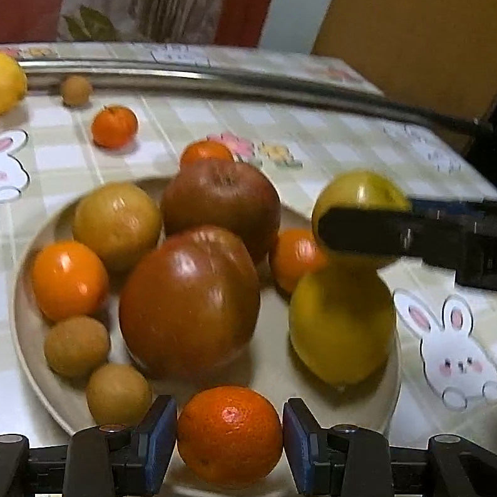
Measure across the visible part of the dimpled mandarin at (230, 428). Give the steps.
Real span ≈ 3.2 cm
Opposite edges: (230, 385), (230, 488)
Span in the image = 488 - 385 = 103 px
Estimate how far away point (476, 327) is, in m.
0.302
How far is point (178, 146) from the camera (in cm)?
35.5
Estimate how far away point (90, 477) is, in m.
0.079
